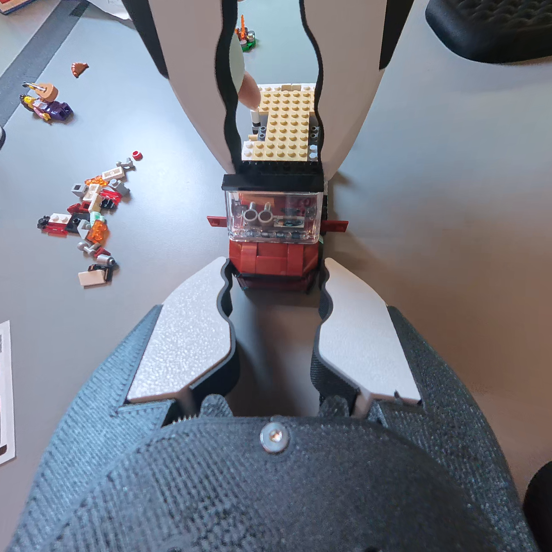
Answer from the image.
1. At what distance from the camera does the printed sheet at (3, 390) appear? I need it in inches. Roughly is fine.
about 6 in
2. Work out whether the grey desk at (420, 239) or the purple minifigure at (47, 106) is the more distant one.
the purple minifigure
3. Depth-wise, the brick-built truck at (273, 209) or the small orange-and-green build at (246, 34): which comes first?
the brick-built truck
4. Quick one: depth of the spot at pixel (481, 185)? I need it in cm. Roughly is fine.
about 17 cm
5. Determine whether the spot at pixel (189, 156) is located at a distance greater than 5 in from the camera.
yes
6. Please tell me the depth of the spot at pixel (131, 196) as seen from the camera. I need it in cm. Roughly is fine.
about 19 cm
